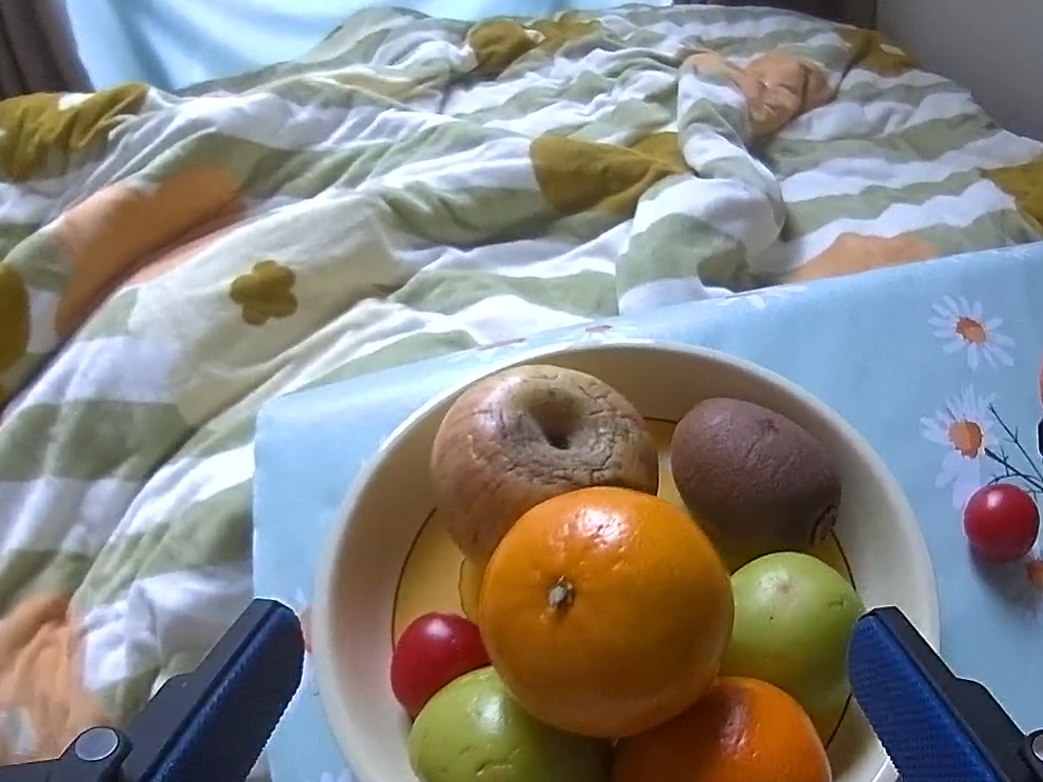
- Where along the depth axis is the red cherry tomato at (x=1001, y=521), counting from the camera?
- 21.0 cm
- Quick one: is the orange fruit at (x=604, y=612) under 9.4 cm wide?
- Yes
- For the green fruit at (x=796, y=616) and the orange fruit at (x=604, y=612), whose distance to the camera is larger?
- The green fruit
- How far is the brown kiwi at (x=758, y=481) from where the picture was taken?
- 20.5 cm
